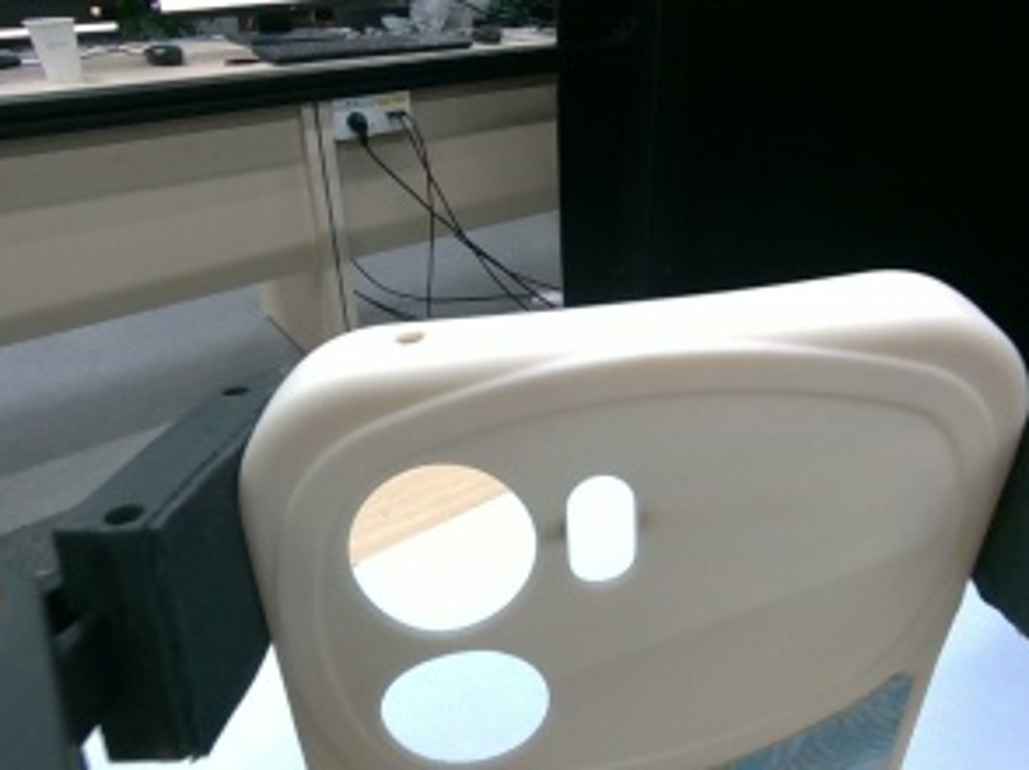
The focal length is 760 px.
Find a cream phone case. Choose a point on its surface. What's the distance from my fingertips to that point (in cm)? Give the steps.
Where the fingertips would meet: at (629, 401), depth ≈ 11.4 cm
Cream phone case: at (649, 526), depth ≈ 8.0 cm
Forward = object depth - fingertip depth = 8.0 - 11.4 = -3.4 cm
Right of the fingertips ≈ -0.1 cm
Down from the fingertips ≈ 1.1 cm
Total distance = sqrt(forward^2 + right^2 + down^2) = sqrt((-3.4)^2 + (-0.1)^2 + 1.1^2) = 3.6 cm
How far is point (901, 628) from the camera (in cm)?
9.0
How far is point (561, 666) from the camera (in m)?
0.086
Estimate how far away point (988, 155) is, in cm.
98.6
